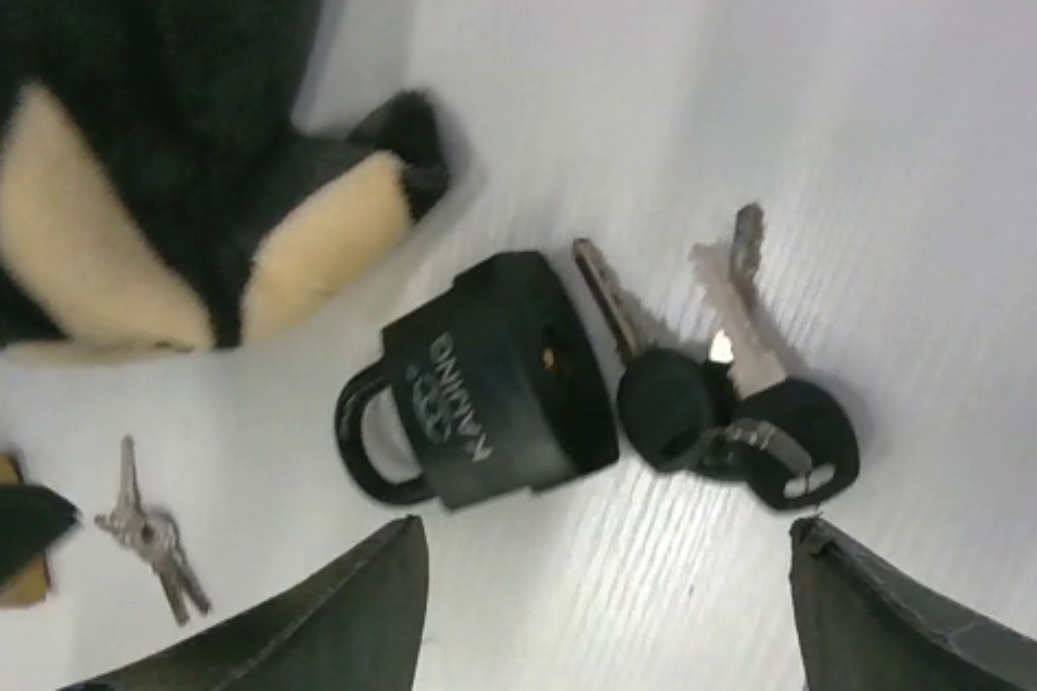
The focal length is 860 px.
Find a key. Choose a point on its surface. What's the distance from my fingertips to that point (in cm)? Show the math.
Where the fingertips would meet: pixel (608, 534), depth: about 14.9 cm
Key: pixel (797, 407), depth: about 18.4 cm
Forward = object depth - fingertip depth = 18.4 - 14.9 = 3.5 cm
Right of the fingertips: about 4.0 cm
Down from the fingertips: about -2.3 cm
Distance = sqrt(forward^2 + right^2 + down^2) = sqrt(3.5^2 + 4.0^2 + (-2.3)^2) = 5.8 cm
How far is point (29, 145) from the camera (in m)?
0.183
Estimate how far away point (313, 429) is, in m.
0.273
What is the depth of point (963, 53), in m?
0.166
